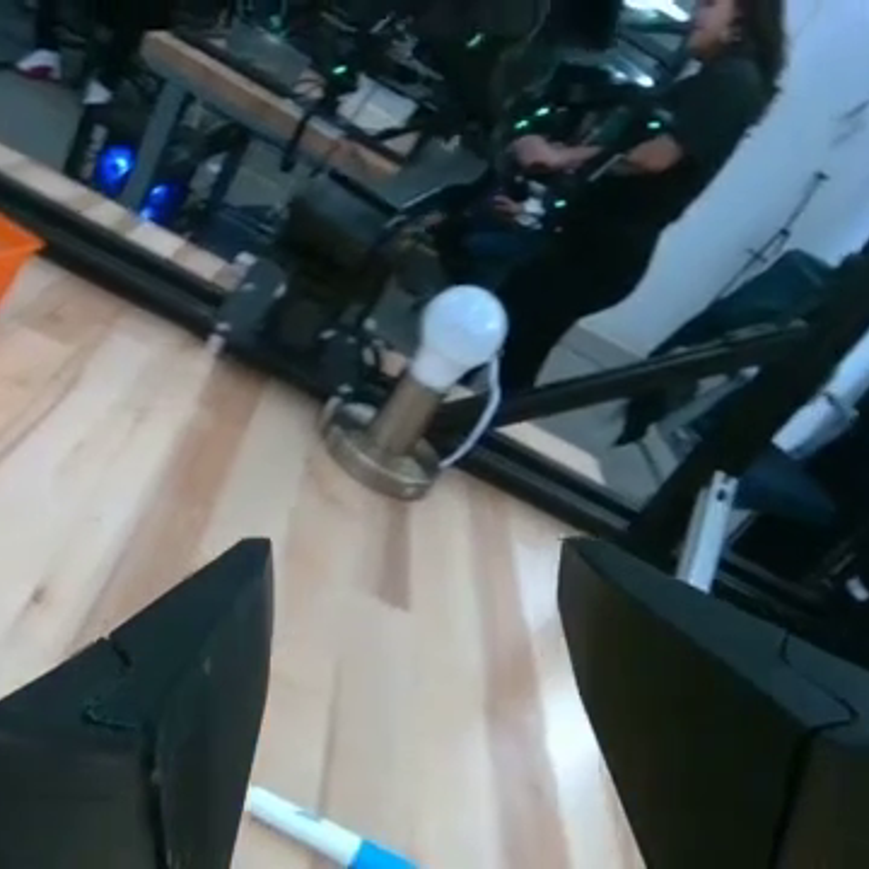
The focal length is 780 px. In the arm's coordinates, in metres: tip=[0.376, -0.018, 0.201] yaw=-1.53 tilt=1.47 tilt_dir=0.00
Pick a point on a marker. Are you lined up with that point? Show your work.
Marker: pixel (312, 831)
Spot straight below the gripper: below the image
Error right in the image ≈ 0.067 m
Error up in the image ≈ 0.121 m
Image right, in the arm's axes = (cos(yaw), sin(yaw)) = (cos(-1.53), sin(-1.53)) = (0.041, -0.999)
Image up, in the arm's axes = (-sin(yaw), cos(yaw)) = (0.999, 0.041)
Move = error right * image right + error up * image up = 0.067 * (0.041, -0.999) + 0.121 * (0.999, 0.041) = (0.124, -0.062) m
Target = tip + move = (0.376, -0.018) + (0.124, -0.062) = (0.500, -0.080) m
Length of the move = sqrt(0.124^2 + (-0.062)^2) = 0.139 m
Lined up (within 0.02 m)? 0.139 >= 0.02, so no
